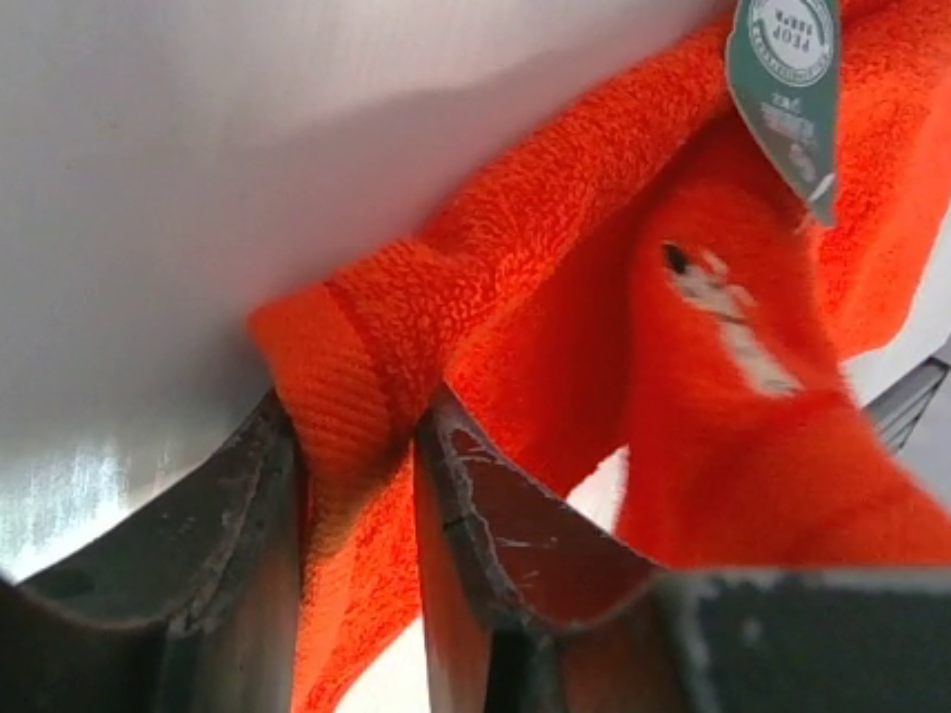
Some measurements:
| the orange cloth at column 574, row 325 sideways correction | 4.1 cm right |
| end effector approach offset of the orange cloth at column 574, row 325 | 2.7 cm |
